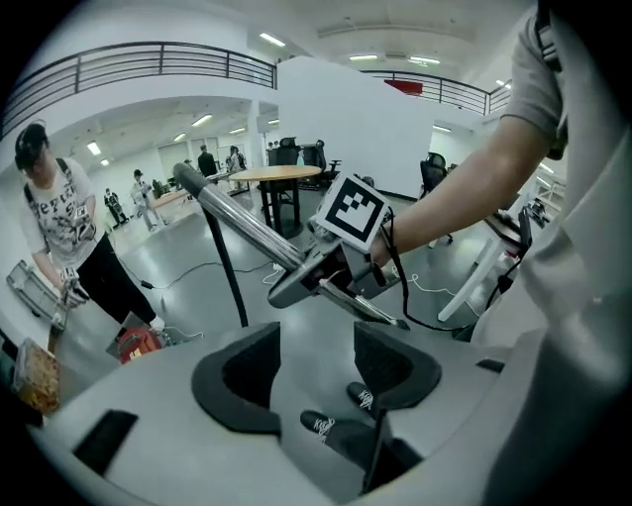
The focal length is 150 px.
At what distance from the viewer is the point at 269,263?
55.54 inches

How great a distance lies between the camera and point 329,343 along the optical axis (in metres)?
0.84

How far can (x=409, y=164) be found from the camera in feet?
9.07

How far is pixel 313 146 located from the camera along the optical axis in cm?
283.1

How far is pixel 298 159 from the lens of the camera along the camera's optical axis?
1.56 metres

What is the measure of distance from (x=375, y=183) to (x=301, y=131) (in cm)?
237.9

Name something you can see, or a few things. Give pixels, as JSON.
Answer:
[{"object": "wand", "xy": [246, 225]}]

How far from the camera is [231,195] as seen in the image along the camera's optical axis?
10.924 ft

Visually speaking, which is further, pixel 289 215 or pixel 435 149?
pixel 435 149

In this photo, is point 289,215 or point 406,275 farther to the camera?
point 289,215

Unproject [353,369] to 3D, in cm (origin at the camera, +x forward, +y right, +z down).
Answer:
(70.7, 20.8, 65.8)

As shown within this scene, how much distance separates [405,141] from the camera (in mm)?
2518

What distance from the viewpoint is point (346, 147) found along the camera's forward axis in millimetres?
3109

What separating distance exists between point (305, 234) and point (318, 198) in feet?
4.62

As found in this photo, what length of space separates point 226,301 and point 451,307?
1.66 metres

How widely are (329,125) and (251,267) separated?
12.215 ft

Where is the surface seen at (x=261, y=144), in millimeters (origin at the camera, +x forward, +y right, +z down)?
(3147, -1385, -2746)

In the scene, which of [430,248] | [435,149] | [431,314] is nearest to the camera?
[431,314]
